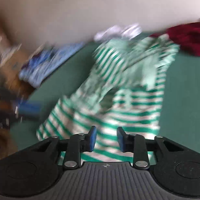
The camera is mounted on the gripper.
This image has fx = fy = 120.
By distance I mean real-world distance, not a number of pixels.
the spot at pixel (53, 99) / the spot at pixel (11, 113) distance: 21.8 cm.
estimated depth of the spot at pixel (192, 139): 16.1 cm.
the spot at pixel (162, 19) depth (from camera): 47.8 cm.
the spot at pixel (61, 134) depth: 26.0 cm.
depth at the spot at pixel (11, 113): 18.6 cm.
camera range to the spot at pixel (159, 90): 26.0 cm.
